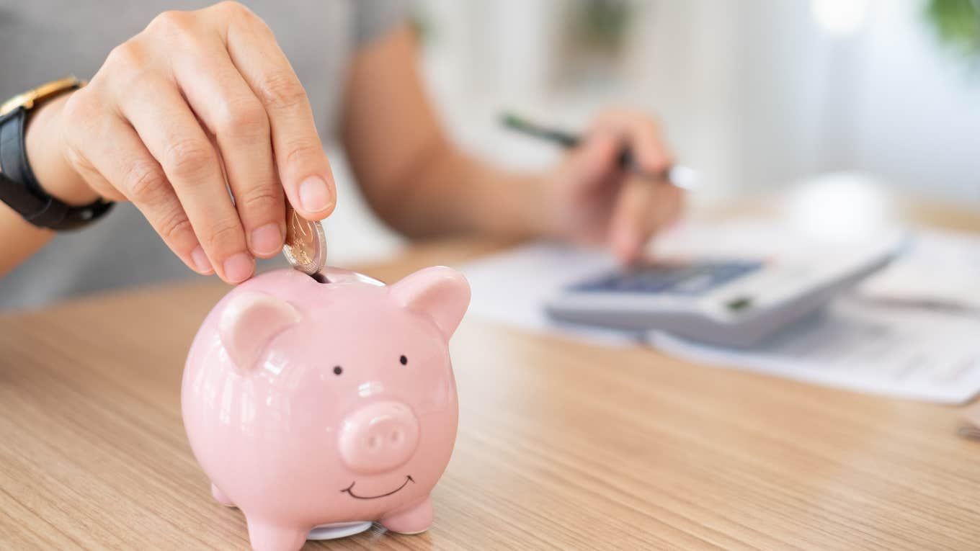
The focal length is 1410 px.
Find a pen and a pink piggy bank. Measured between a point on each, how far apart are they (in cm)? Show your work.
Pen: pixel (625, 158), depth: about 83.7 cm
Pink piggy bank: pixel (326, 402), depth: about 49.2 cm
Difference in the image plane: about 17.8 cm
Depth difference = 83.7 - 49.2 = 34.5 cm
Total distance = sqrt(difference in the image plane^2 + depth difference^2) = sqrt(17.8^2 + 34.5^2) = 38.8 cm
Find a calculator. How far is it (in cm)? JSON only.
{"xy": [715, 294], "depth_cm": 68.8}
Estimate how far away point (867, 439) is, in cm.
58.8
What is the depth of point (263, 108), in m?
0.52
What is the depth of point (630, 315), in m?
0.69
